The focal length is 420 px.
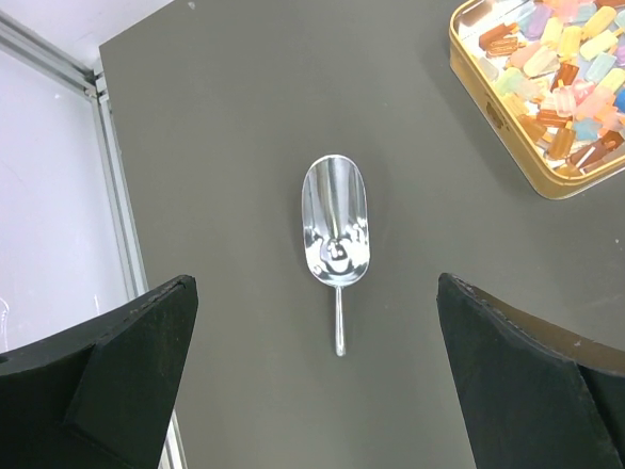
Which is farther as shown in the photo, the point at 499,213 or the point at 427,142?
the point at 427,142

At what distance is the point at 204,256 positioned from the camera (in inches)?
18.12

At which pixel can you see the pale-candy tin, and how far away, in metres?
(500,113), 0.345 metres

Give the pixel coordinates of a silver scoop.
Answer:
(335, 225)

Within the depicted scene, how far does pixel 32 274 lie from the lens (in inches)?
17.28

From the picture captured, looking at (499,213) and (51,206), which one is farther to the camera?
(51,206)

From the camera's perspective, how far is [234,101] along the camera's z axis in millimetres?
482

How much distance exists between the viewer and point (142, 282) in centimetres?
49.2

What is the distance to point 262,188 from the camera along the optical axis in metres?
0.451

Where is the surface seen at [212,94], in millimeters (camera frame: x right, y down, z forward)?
(-119, -167, 494)

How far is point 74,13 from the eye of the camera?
522 mm

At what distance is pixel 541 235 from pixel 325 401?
0.244 m

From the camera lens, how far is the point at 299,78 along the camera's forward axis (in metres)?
0.460

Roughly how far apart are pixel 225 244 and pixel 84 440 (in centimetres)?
38.0

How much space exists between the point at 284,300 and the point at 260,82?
0.814 feet

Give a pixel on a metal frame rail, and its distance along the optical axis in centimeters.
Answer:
(114,208), 55.3 centimeters

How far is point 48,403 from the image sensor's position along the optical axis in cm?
6.9

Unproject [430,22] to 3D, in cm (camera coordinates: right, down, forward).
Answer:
(12.0, -21.6, 42.1)

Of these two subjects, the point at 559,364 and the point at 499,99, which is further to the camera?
the point at 499,99

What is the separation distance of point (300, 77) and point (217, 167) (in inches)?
5.42
